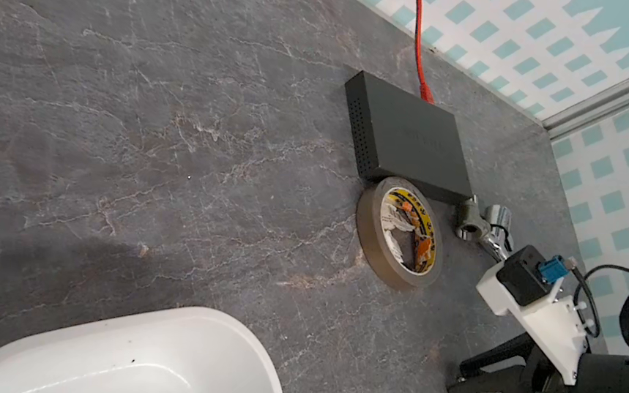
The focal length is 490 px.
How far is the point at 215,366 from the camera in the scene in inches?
10.10

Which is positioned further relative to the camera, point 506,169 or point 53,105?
point 506,169

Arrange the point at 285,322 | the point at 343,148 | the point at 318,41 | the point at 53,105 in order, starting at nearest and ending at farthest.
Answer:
the point at 53,105 → the point at 285,322 → the point at 343,148 → the point at 318,41

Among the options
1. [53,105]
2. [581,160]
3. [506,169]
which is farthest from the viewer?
[581,160]

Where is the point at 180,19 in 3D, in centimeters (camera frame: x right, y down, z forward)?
(-10.7, -13.0, 38.1)

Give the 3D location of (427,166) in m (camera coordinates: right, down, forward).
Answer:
(0.112, -0.028, 0.516)

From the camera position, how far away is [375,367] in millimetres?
400

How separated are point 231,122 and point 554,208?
601mm

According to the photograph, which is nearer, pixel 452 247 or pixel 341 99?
pixel 341 99

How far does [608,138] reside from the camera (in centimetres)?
89.0

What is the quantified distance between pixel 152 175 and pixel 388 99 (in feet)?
0.889

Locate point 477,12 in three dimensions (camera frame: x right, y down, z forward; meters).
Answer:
(0.213, -0.229, 0.694)

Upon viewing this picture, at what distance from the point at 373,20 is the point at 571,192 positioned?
52.3 centimetres

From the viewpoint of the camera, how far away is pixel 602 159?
88.9 centimetres

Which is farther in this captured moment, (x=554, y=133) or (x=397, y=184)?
(x=554, y=133)

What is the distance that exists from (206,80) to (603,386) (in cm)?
36.7

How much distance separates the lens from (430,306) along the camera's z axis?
1.572ft

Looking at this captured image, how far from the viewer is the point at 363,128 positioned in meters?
0.478

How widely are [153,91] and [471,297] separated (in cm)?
38.0

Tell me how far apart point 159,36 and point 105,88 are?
6.9 cm

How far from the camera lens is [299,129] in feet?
1.432

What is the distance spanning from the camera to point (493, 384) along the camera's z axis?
427mm

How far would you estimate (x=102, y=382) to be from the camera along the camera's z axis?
0.246 m
